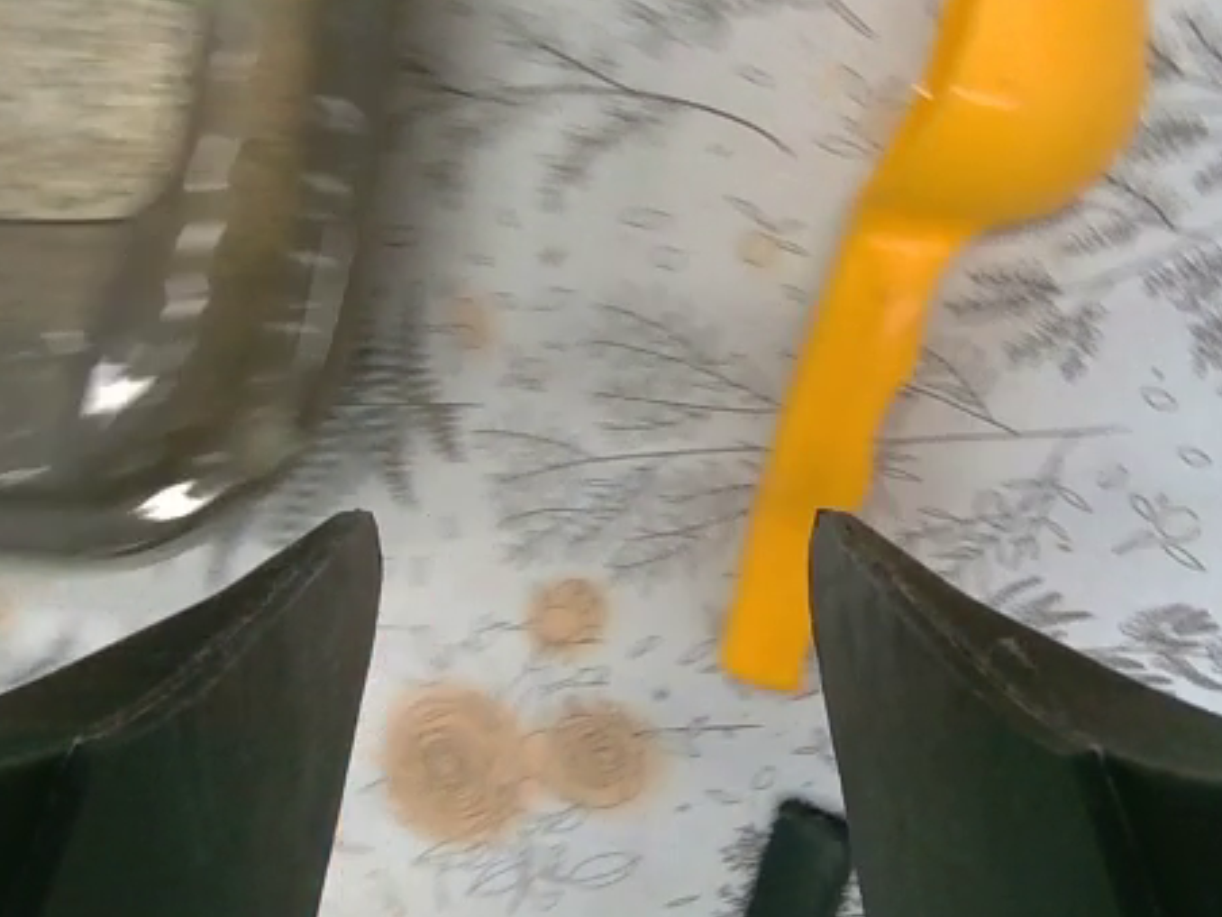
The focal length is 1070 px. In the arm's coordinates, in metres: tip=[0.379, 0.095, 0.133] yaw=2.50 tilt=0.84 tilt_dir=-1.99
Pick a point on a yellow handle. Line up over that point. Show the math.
Yellow handle: pixel (863, 339)
Going straight down, the gripper lands at: (718, 446)
Offset right in the picture ≈ 0.035 m
Offset up in the picture ≈ 0.028 m
Picture right, in the arm's axes = (cos(yaw), sin(yaw)) = (cos(2.50), sin(2.50)) = (-0.801, 0.598)
Picture up, in the arm's axes = (-sin(yaw), cos(yaw)) = (-0.598, -0.801)
Move = offset right * picture right + offset up * picture up = 0.035 * (-0.801, 0.598) + 0.028 * (-0.598, -0.801) = (-0.045, -0.001) m
New position = tip + move = (0.379, 0.095) + (-0.045, -0.001) = (0.334, 0.094) m
Distance to move = sqrt((-0.045)^2 + (-0.001)^2) = 0.045 m
Lined up to begin with (within 0.02 m)? 0.045 >= 0.02, so no
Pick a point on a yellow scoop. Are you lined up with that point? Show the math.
Yellow scoop: pixel (1031, 90)
Going straight down, the gripper lands at: (718, 446)
Offset right in the picture ≈ 0.065 m
Offset up in the picture ≈ 0.072 m
Picture right, in the arm's axes = (cos(yaw), sin(yaw)) = (cos(2.50), sin(2.50)) = (-0.801, 0.598)
Picture up, in the arm's axes = (-sin(yaw), cos(yaw)) = (-0.598, -0.801)
Move = offset right * picture right + offset up * picture up = 0.065 * (-0.801, 0.598) + 0.072 * (-0.598, -0.801) = (-0.095, -0.019) m
New position = tip + move = (0.379, 0.095) + (-0.095, -0.019) = (0.284, 0.076) m
Distance to move = sqrt((-0.095)^2 + (-0.019)^2) = 0.097 m
Lined up (within 0.02 m)? 0.097 >= 0.02, so no
